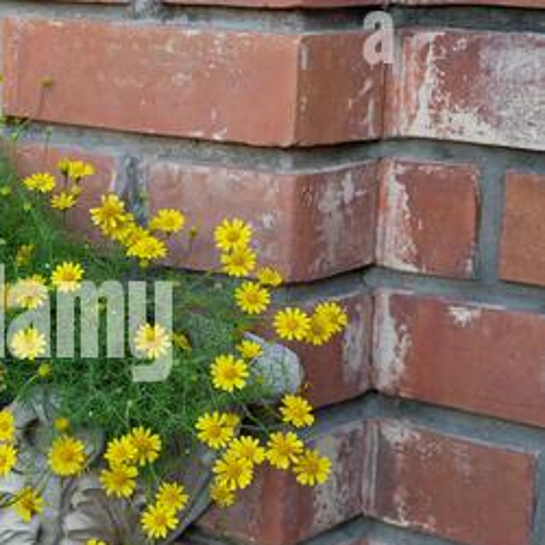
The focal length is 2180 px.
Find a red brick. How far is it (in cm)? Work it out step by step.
Position in the image: (190, 79)
Edges: (3, 62), (378, 97)
Size in the image = sqrt((378 - 3)**2 + (97 - 62)**2) = 377 px
Actual size ~ 23.0 cm
Depth = focal length * actual size / size in the image = 2180 * 23.0 / 377 = 133.0 cm
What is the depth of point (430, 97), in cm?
134.2
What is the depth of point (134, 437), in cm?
128.5
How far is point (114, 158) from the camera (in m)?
1.389
